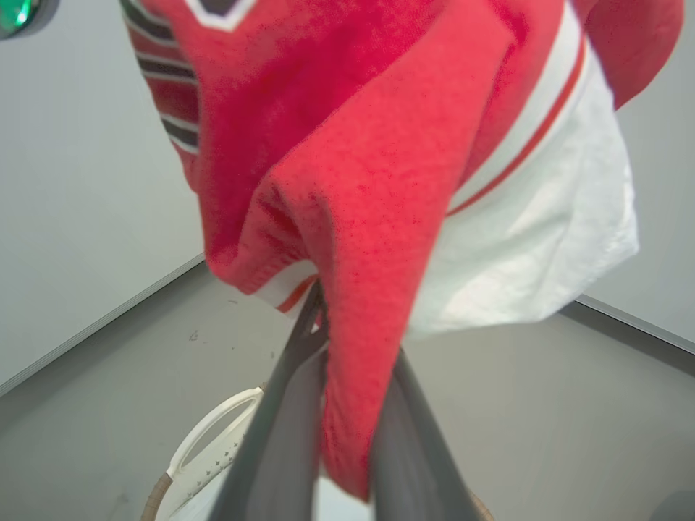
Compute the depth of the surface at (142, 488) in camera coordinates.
44.4 centimeters
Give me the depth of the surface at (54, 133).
39.1 centimeters
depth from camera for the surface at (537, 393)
56.4 centimeters
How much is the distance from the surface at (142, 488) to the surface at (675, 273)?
77.5 centimeters
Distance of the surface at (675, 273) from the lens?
49.8 centimeters
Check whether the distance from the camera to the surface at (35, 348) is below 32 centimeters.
no
